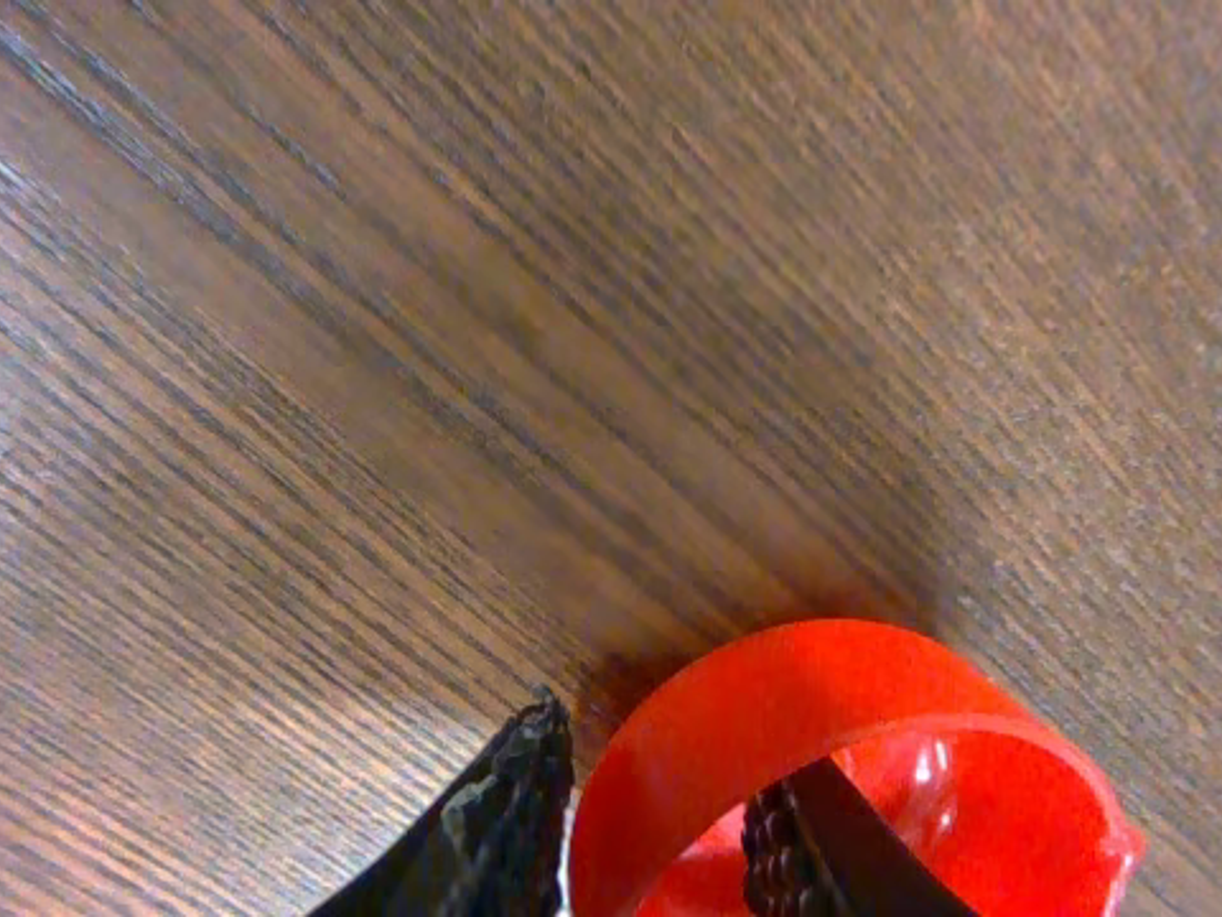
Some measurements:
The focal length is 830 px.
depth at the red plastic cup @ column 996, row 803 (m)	0.10
